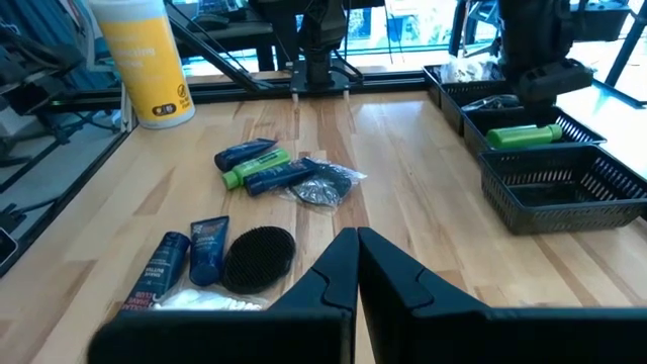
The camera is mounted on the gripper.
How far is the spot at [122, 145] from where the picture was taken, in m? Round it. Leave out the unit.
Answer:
0.57
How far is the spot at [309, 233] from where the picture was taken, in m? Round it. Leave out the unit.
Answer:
0.39
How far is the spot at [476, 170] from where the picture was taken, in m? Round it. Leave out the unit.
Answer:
0.47
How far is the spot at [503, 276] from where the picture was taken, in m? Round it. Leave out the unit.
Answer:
0.33
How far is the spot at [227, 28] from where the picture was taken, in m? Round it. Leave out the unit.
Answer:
0.96
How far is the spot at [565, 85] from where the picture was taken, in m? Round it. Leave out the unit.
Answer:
0.35
